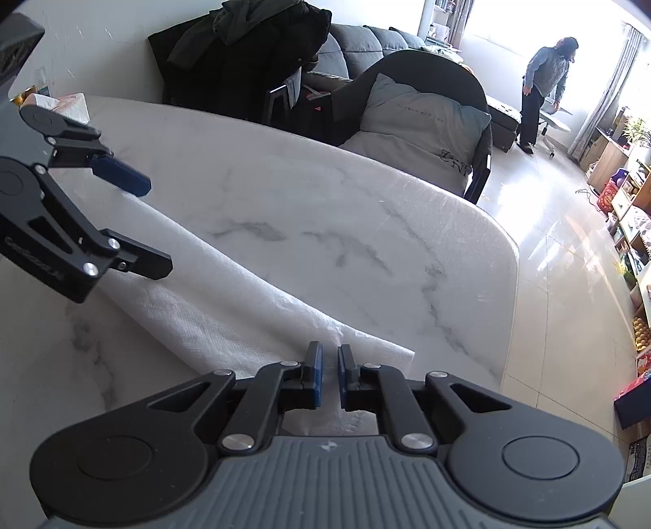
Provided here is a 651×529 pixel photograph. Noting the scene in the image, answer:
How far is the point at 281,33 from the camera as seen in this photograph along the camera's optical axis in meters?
0.744

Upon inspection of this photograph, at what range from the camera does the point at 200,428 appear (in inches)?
2.36

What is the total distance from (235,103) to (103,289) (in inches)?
37.31

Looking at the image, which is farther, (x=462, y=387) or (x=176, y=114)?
(x=176, y=114)

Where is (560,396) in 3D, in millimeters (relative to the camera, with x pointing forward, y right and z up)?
(968, 1015, -499)

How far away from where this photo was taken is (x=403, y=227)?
259 mm

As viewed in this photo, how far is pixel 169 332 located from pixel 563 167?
13.796ft

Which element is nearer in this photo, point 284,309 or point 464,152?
point 284,309

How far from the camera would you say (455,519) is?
0.034m

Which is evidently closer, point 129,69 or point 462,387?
point 462,387

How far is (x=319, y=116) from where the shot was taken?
80.0 cm

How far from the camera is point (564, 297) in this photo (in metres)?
1.342

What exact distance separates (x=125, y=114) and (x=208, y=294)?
49.1 cm

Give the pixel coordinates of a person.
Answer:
(545, 94)

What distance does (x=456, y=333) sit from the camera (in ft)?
0.641

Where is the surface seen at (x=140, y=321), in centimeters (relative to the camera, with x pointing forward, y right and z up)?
(16.0, -11.5, -2.4)

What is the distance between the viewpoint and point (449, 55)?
2251 mm

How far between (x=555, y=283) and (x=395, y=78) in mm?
1424
